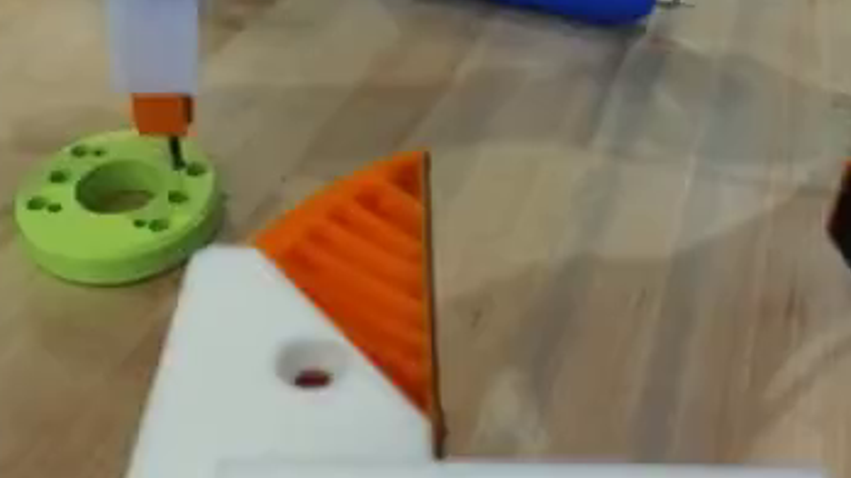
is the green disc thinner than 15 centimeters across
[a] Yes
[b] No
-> [a] Yes
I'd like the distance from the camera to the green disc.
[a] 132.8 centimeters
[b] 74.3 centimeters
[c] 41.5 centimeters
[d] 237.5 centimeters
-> [c] 41.5 centimeters
